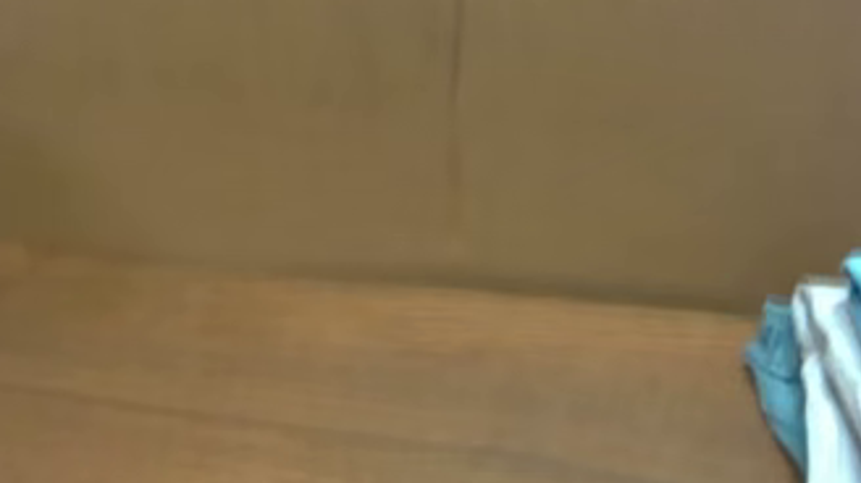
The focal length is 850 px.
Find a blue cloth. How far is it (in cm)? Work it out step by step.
Position in the image: (770, 355)
Endpoints: (766, 303), (781, 444)
Apparent size = √((781 − 766)² + (444 − 303)²) = 142 px
Actual size ≈ 9.0 cm
Distance = focal length × actual size ÷ apparent size = 850 × 9.0 ÷ 142 = 53.9 cm
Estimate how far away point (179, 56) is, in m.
0.617
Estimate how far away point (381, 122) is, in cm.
60.9
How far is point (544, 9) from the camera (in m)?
0.525
